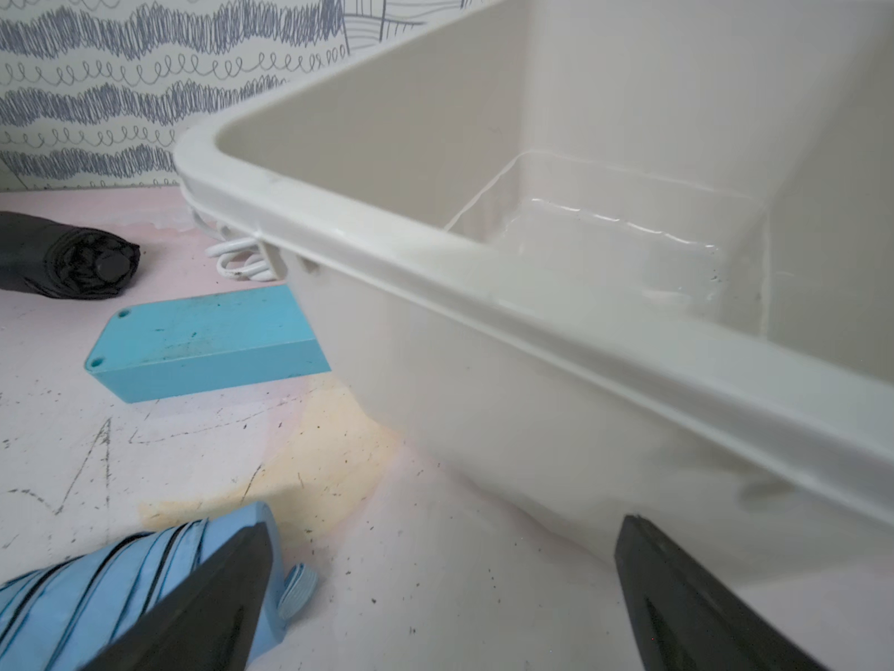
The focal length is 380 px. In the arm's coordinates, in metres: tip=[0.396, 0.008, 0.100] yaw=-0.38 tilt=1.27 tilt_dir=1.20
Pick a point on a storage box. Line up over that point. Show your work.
Storage box: pixel (489, 278)
Where the gripper would land: (447, 618)
Gap right in the picture ≈ 0.009 m
Gap up in the picture ≈ 0.020 m
Picture right, in the arm's axes = (cos(yaw), sin(yaw)) = (cos(-0.38), sin(-0.38)) = (0.929, -0.371)
Picture up, in the arm's axes = (-sin(yaw), cos(yaw)) = (0.371, 0.929)
Move = gap right * picture right + gap up * picture up = 0.009 * (0.929, -0.371) + 0.020 * (0.371, 0.929) = (0.016, 0.015) m
Target = tip + move = (0.396, 0.008) + (0.016, 0.015) = (0.412, 0.023) m
Distance to move = sqrt(0.016^2 + 0.015^2) = 0.022 m
Lined up before the move (within 0.02 m)? 0.022 >= 0.02, so no
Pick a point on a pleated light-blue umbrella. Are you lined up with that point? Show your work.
Pleated light-blue umbrella: pixel (82, 593)
Where the gripper would land: (447, 618)
Gap right in the picture ≈ -0.128 m
Gap up in the picture ≈ 0.000 m
Picture right, in the arm's axes = (cos(yaw), sin(yaw)) = (cos(-0.38), sin(-0.38)) = (0.929, -0.371)
Picture up, in the arm's axes = (-sin(yaw), cos(yaw)) = (0.371, 0.929)
Move = gap right * picture right + gap up * picture up = -0.128 * (0.929, -0.371) + 0.000 * (0.371, 0.929) = (-0.119, 0.047) m
Target = tip + move = (0.396, 0.008) + (-0.119, 0.047) = (0.277, 0.055) m
Distance to move = sqrt((-0.119)^2 + 0.047^2) = 0.128 m
Lined up (within 0.02 m)? 0.128 >= 0.02, so no
